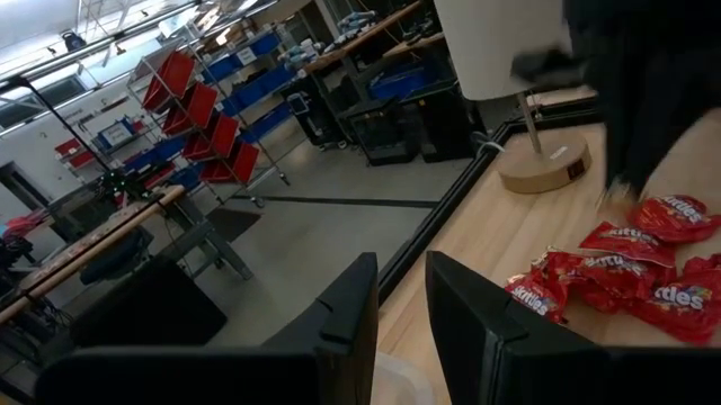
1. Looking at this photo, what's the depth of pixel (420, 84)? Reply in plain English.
10.3 feet or so.
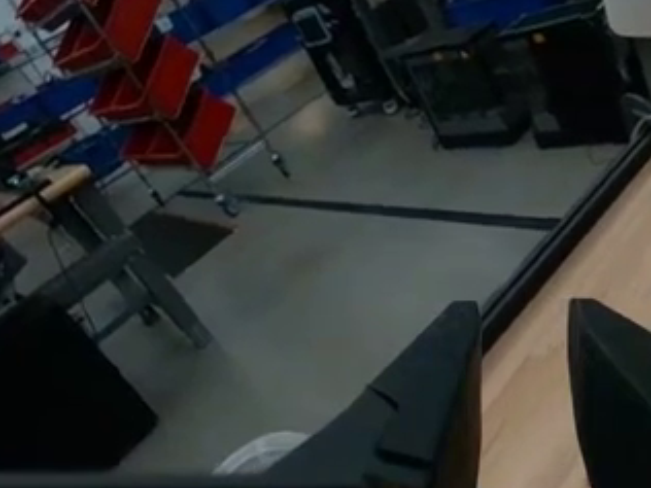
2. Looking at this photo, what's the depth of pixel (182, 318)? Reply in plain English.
9.4 feet or so.
